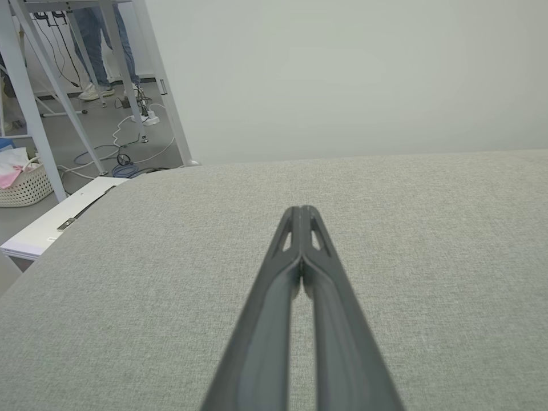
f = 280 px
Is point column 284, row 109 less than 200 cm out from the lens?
yes
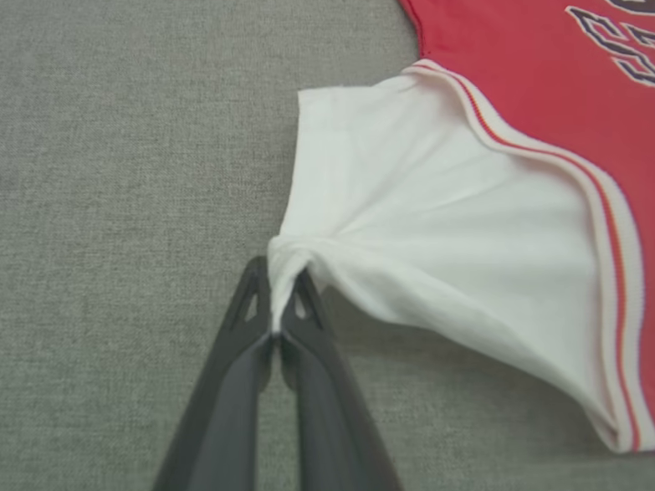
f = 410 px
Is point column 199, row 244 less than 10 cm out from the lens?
no
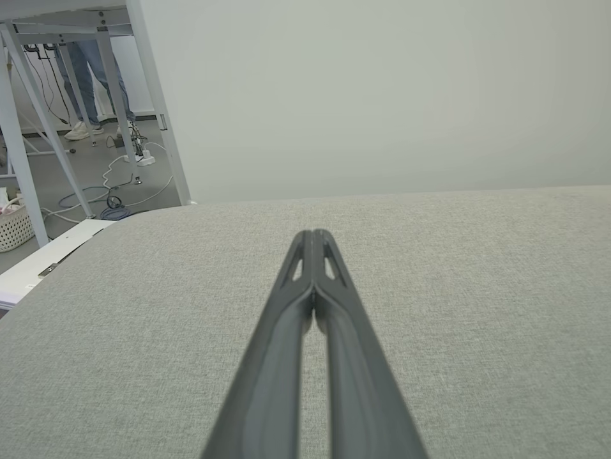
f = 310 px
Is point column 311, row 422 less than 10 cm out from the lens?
no
